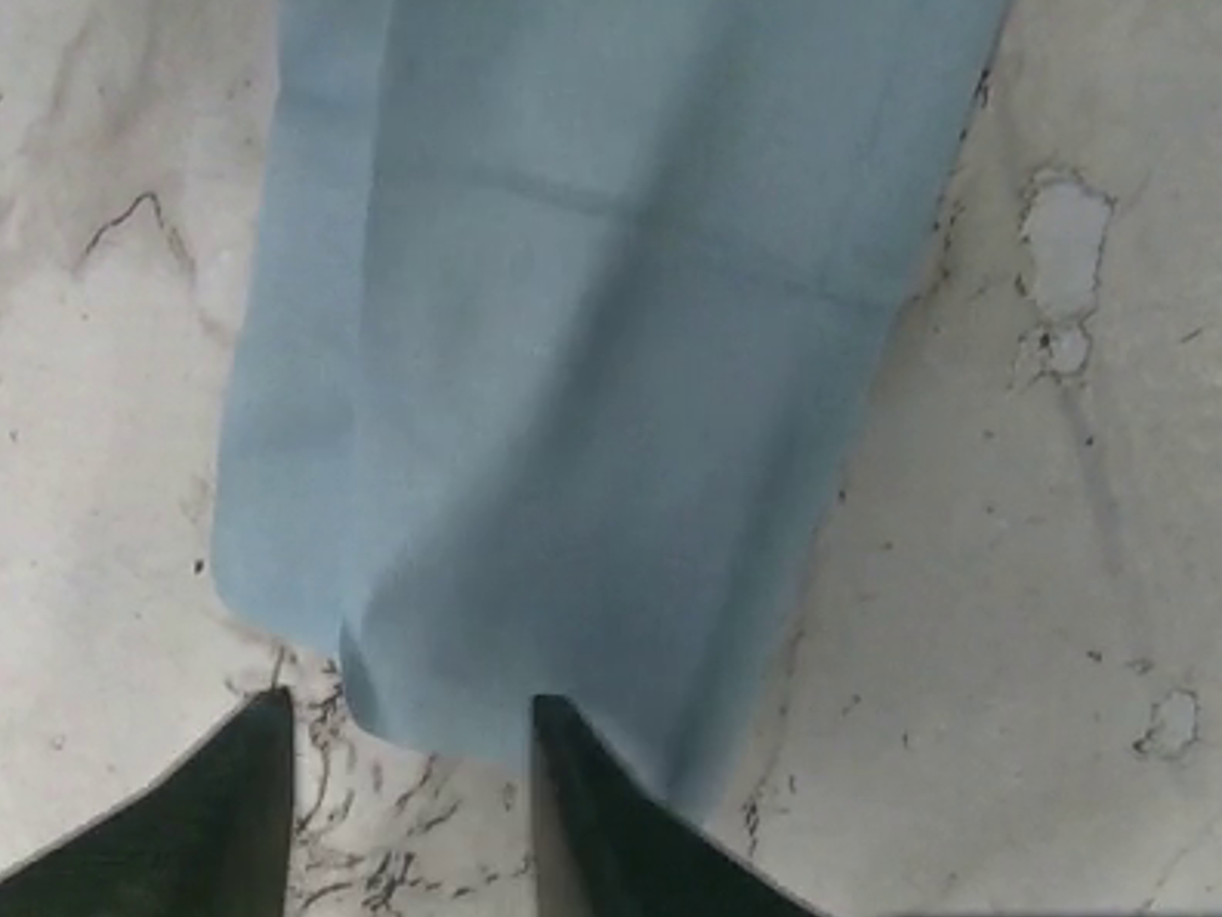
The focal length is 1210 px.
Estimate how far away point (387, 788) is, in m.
0.178
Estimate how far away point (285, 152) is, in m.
0.144
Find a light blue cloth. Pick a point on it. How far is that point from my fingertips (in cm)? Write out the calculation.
Where the fingertips would meet: pixel (412, 721), depth ≈ 14.9 cm
Light blue cloth: pixel (618, 149), depth ≈ 12.9 cm
Forward = object depth − fingertip depth = 12.9 − 14.9 = -2.0 cm
Right of the fingertips ≈ 2.3 cm
Down from the fingertips ≈ -6.4 cm
Total distance = √(forward² + right² + down²) = √((-2.0)² + 2.3² + (-6.4)²) = 7.1 cm
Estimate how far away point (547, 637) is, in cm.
15.7
